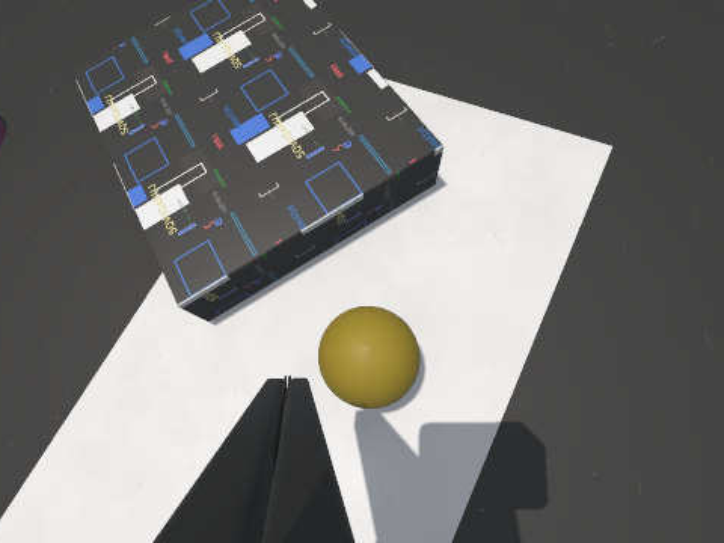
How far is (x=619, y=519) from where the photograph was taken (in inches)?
8.76

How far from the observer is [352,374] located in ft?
0.652

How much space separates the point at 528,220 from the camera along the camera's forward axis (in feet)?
0.913

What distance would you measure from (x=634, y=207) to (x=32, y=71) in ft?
1.736

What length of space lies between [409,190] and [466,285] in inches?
2.89

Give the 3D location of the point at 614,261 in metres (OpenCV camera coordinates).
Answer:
(0.154, -0.006, 0.267)

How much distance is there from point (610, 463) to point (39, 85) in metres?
0.540

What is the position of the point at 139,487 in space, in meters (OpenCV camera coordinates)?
(-0.140, 0.136, 0.233)

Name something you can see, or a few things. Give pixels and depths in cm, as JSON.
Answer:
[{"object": "ball", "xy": [368, 358], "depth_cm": 19.8}, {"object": "box", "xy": [252, 142], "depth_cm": 25.6}]

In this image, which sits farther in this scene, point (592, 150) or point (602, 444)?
point (592, 150)

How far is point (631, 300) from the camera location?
10.19 inches

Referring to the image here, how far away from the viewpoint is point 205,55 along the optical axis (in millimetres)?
284

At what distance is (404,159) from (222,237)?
0.121m

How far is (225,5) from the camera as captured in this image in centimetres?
29.9

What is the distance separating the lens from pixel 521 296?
0.262 m

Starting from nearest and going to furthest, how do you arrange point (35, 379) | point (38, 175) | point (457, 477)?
point (457, 477) → point (35, 379) → point (38, 175)

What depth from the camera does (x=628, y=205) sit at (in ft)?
0.914

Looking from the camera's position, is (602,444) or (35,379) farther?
(35,379)
